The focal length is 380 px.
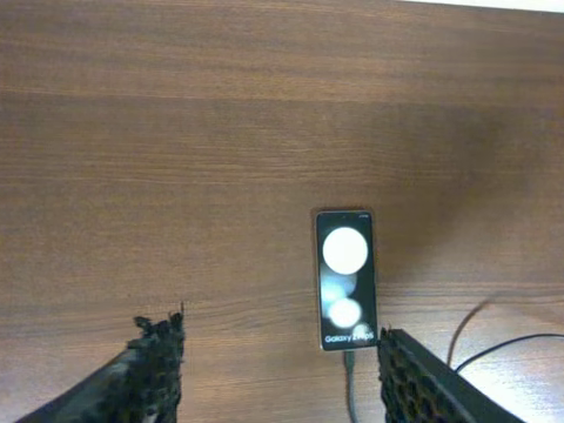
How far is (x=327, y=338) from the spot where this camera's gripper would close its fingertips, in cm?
37.6

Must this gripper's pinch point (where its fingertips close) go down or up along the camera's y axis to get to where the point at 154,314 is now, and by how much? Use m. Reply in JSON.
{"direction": "down", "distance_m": 0.081}

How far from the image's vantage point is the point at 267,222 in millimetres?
458

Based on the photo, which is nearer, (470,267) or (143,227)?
(143,227)

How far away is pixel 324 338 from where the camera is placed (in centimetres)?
44.8

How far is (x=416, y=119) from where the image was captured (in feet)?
1.647

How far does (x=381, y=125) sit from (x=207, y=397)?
391 mm

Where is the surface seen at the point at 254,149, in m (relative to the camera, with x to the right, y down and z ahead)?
(-0.033, -0.075, 0.465)

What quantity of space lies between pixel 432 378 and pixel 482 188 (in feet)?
1.659

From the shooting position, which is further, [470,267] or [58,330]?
[470,267]

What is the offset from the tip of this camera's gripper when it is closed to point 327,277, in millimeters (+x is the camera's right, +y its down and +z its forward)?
(53, 45, 361)

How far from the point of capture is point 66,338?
0.411 meters

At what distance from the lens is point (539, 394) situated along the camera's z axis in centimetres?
48.9

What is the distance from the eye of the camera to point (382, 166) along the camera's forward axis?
48.7 cm

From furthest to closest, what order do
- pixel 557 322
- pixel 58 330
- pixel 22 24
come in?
pixel 557 322 → pixel 22 24 → pixel 58 330

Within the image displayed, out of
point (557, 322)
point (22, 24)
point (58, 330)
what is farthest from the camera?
point (557, 322)

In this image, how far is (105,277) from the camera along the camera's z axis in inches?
16.68

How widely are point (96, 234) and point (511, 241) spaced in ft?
1.709

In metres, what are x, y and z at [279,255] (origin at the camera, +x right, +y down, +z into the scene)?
(-0.003, 0.052, 0.456)

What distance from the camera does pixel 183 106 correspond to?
1.499 feet

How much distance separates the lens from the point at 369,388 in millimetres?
456

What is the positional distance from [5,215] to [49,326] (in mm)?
129

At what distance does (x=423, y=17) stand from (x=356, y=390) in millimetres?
498

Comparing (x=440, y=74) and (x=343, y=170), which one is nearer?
(x=343, y=170)

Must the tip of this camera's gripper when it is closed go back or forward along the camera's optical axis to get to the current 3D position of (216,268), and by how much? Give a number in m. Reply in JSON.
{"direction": "forward", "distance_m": 0.348}

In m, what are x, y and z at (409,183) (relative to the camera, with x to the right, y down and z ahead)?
(0.165, -0.036, 0.491)

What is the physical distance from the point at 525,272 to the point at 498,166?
147 millimetres
